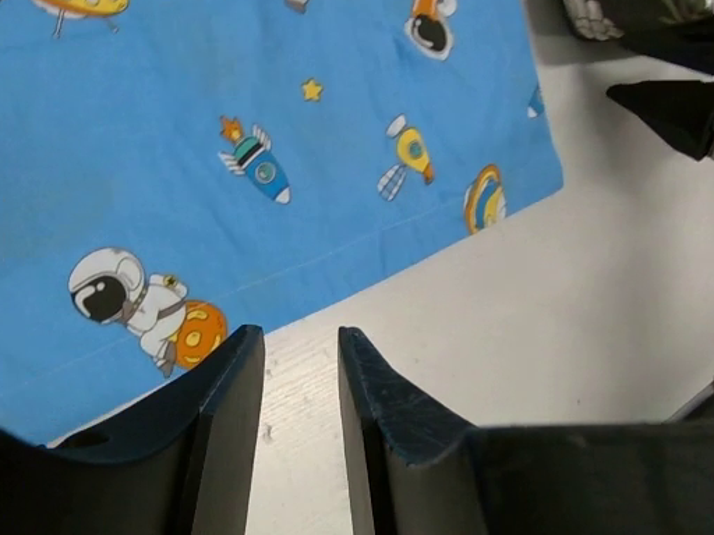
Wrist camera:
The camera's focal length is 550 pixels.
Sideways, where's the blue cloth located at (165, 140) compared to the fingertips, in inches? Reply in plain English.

Measured sideways from the fingers, the position of the blue cloth located at (165, 140) is 2.8 inches left.

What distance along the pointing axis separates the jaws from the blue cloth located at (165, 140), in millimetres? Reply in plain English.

Measured along the approach axis, the fingertips are short of the blue cloth located at (165, 140) by 147 millimetres.

